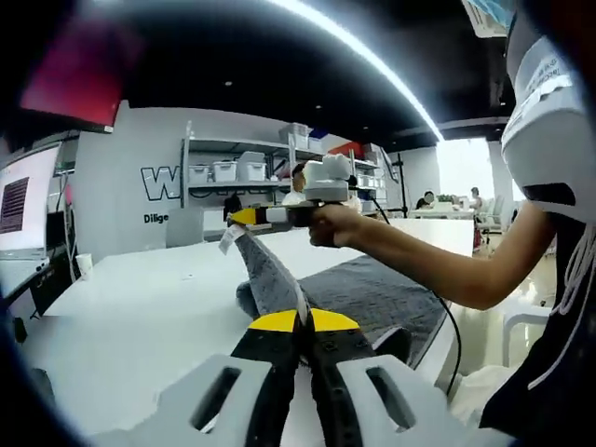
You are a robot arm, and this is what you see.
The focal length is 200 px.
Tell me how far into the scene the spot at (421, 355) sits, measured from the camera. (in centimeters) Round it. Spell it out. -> sixteen centimetres
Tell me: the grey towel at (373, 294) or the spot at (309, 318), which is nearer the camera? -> the spot at (309, 318)
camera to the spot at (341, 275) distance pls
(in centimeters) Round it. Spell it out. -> forty-six centimetres
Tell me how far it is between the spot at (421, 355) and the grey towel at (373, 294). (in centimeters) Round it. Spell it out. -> eighteen centimetres
